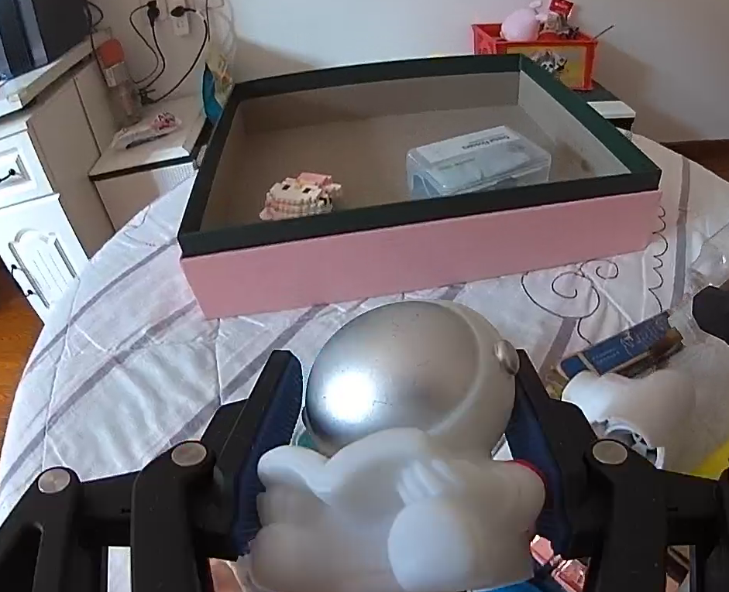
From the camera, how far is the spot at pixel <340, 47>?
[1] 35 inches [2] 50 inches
2
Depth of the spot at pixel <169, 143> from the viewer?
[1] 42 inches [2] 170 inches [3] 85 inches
1
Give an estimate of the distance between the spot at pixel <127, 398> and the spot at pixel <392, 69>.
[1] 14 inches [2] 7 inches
1
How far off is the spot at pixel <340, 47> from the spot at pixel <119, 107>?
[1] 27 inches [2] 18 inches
1
